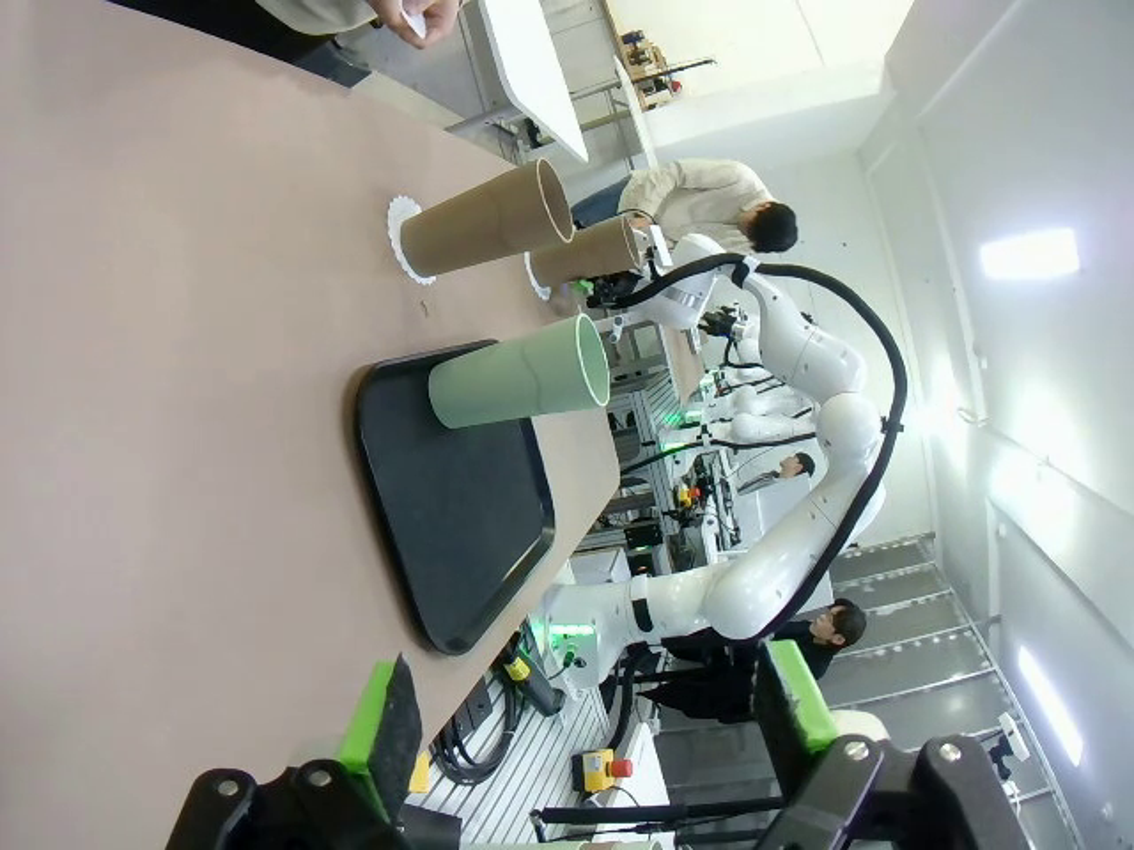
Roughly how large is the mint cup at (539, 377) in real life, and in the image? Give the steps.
Physical size ≈ 17.0 cm
Endpoints: (436, 413), (604, 355)
Apparent size = √((604 - 436)² + (413 - 355)²) = 178 px
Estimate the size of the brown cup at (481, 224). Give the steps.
Physical size ≈ 16.9 cm
Endpoints: (403, 251), (564, 197)
Apparent size = √((564 - 403)² + (251 - 197)²) = 170 px
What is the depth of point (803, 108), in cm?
353.5
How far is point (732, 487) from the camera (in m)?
3.047
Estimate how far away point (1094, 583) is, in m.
2.308
